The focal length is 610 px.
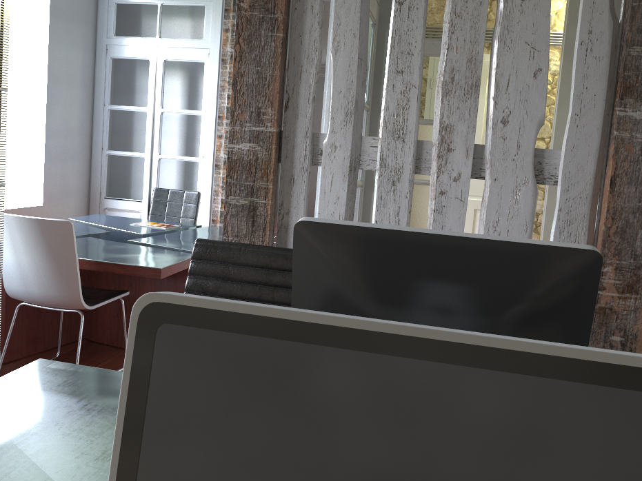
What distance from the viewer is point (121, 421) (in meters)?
0.45

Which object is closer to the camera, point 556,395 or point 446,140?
point 556,395

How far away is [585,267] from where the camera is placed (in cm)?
93

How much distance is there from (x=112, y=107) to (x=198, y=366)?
578 cm

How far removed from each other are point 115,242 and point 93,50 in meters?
2.72

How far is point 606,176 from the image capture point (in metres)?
1.97

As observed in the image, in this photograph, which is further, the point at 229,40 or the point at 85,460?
the point at 229,40

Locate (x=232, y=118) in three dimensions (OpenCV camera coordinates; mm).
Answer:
(-319, -438, 2163)

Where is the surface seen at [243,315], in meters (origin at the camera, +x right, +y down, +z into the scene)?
(-0.05, 0.05, 0.44)

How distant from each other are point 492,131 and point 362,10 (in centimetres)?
61

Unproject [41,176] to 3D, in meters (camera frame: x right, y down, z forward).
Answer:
(-2.40, -0.55, 5.21)

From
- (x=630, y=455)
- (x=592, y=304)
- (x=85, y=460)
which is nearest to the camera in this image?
(x=630, y=455)

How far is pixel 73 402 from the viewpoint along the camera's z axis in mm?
1377

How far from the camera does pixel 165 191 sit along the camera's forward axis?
16.8 ft

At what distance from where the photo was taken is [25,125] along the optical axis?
5181 mm

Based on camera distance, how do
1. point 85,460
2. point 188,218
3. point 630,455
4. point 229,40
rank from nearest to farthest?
point 630,455 < point 85,460 < point 188,218 < point 229,40

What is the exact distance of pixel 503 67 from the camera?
2.00 metres

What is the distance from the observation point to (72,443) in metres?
1.20

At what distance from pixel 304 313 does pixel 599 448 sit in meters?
0.20

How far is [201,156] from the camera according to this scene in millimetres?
5611

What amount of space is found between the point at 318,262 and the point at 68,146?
510 centimetres

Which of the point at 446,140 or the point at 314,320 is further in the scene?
the point at 446,140

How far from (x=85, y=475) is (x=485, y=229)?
4.76 feet
